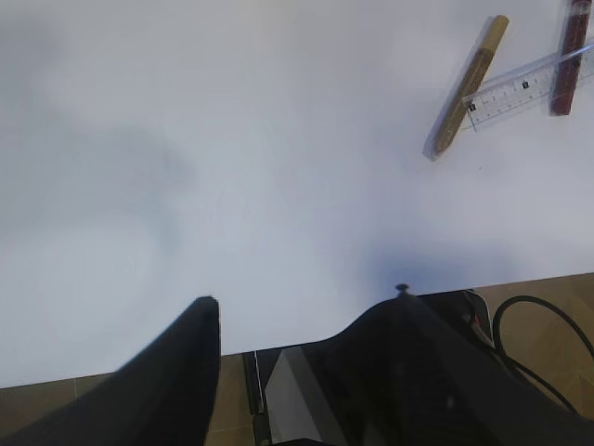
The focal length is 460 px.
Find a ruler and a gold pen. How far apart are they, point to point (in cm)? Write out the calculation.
Ruler: pixel (504, 97), depth ~ 38.3 cm
Gold pen: pixel (484, 58), depth ~ 37.0 cm
Difference in the image plane ~ 3.6 cm
Depth difference = 38.3 - 37.0 = 1.3 cm
Distance = sqrt(difference in the image plane**2 + depth difference**2) = sqrt(3.6**2 + 1.3**2) = 3.8 cm
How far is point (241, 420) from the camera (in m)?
1.122
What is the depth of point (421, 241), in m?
0.372
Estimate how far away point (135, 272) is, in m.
0.341
